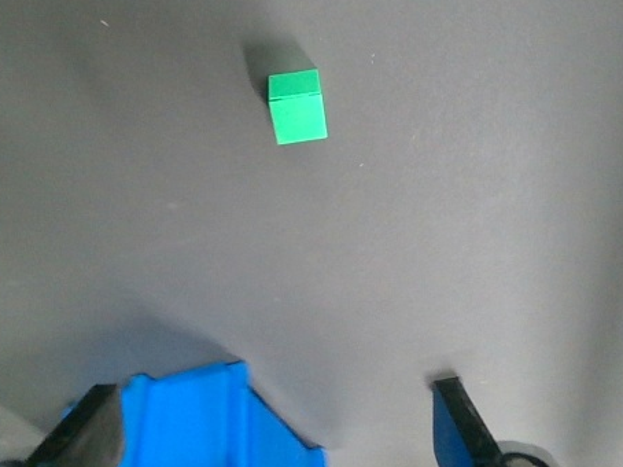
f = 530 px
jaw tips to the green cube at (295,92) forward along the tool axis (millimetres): 197
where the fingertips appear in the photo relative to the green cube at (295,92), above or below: below
